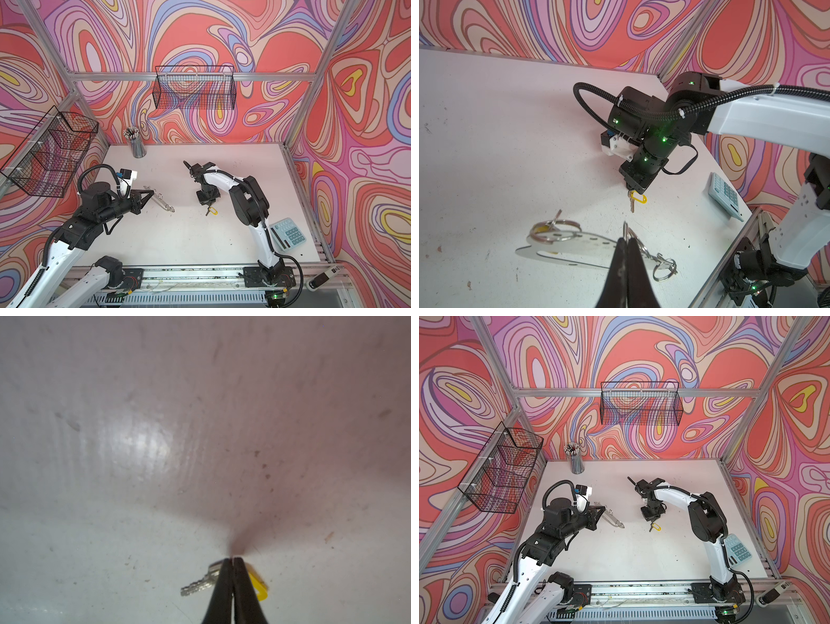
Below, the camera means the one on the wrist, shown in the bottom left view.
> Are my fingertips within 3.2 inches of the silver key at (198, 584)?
yes
